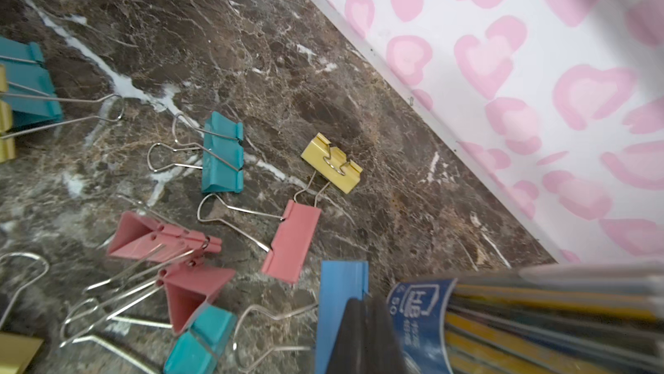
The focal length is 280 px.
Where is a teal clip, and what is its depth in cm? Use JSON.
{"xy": [191, 364], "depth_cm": 15.0}
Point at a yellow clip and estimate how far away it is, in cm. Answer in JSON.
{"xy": [329, 160], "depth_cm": 23.0}
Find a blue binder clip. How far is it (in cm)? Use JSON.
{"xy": [224, 155], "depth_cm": 19.9}
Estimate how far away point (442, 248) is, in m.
0.272
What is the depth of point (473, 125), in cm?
34.3
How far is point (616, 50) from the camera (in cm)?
23.1
